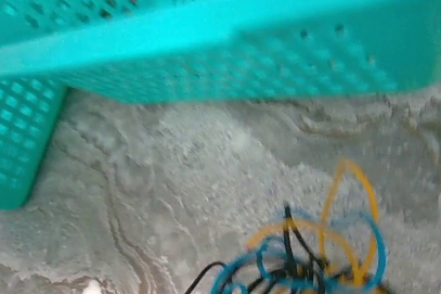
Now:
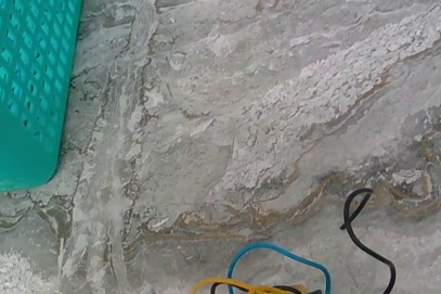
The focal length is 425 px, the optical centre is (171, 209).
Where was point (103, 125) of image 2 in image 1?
out of view
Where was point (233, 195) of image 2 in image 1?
out of view
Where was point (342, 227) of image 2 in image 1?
out of view
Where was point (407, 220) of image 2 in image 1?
out of view
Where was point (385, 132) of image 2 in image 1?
out of view
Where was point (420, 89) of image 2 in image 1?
out of view
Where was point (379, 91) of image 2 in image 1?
out of view
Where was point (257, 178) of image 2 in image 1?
out of view
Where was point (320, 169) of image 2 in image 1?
out of view
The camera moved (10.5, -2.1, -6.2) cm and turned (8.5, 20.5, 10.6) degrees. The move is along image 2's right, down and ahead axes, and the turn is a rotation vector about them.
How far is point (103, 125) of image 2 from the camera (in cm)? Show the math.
In image 1: out of view, so can't triangulate
Estimated depth ≈ 26.6 cm
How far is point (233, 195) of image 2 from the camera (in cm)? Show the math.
In image 1: out of view, so can't triangulate
Estimated depth ≈ 21.6 cm
